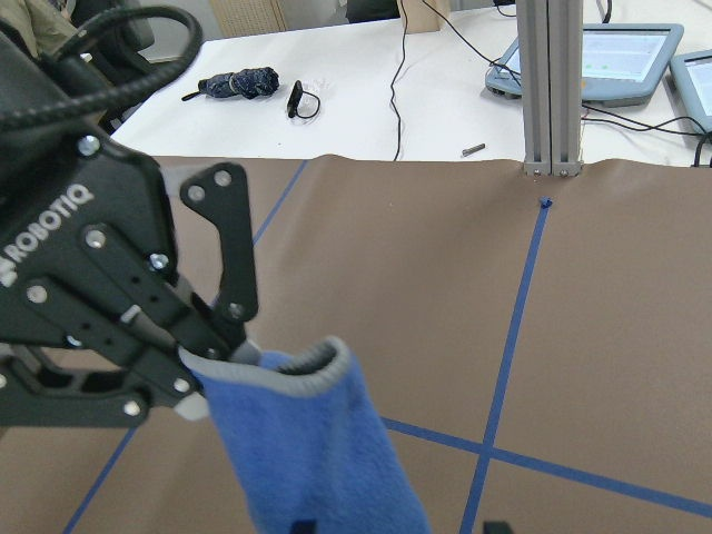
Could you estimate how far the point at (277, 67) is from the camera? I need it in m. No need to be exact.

1.39 m.

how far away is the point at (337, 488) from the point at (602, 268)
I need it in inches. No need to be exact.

19 in.

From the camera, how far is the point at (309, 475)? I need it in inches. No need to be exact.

7 in.

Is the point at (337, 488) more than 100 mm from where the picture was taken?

Yep.

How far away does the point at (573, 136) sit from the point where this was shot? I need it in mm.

618 mm.

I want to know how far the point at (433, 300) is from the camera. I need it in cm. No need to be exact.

61 cm.

